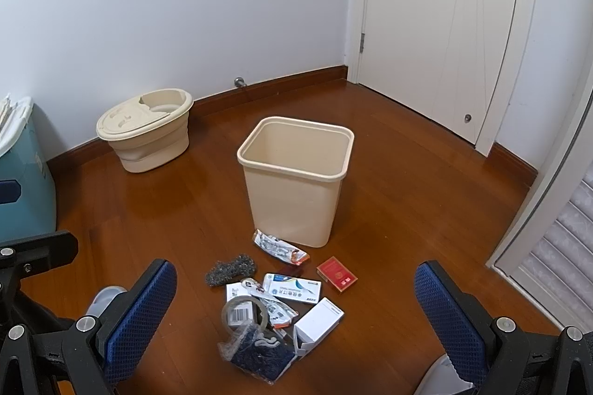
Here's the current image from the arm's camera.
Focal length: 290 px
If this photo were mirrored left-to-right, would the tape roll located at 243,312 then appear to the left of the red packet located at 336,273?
No.
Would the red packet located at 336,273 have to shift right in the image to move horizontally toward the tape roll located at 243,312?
No.
